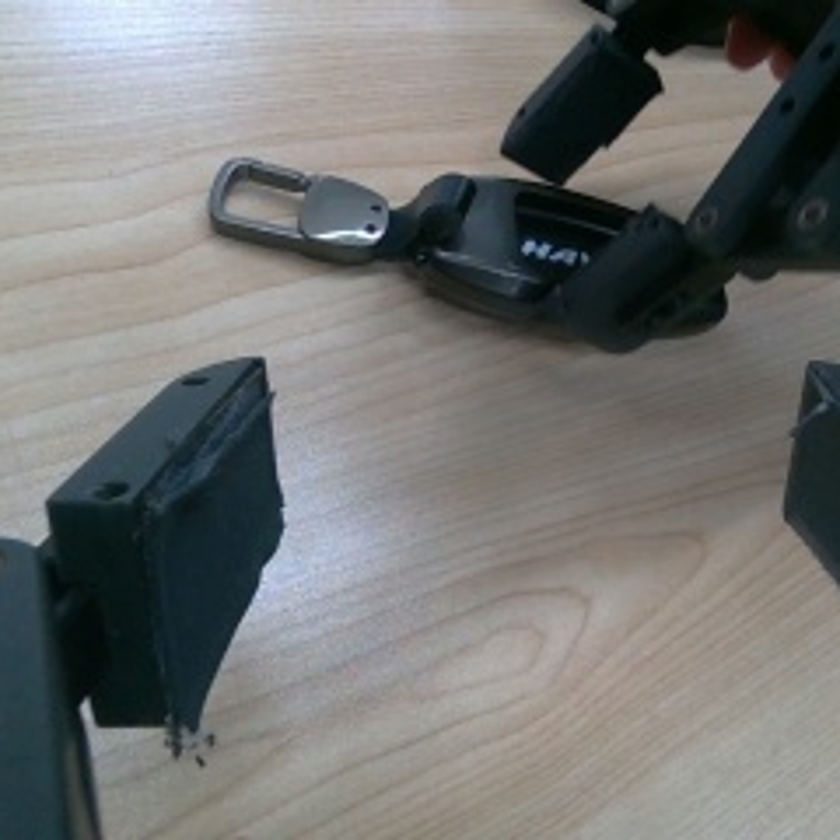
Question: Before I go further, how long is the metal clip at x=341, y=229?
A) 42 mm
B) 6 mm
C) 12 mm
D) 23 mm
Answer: A) 42 mm

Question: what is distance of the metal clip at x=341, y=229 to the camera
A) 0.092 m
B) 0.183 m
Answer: B) 0.183 m

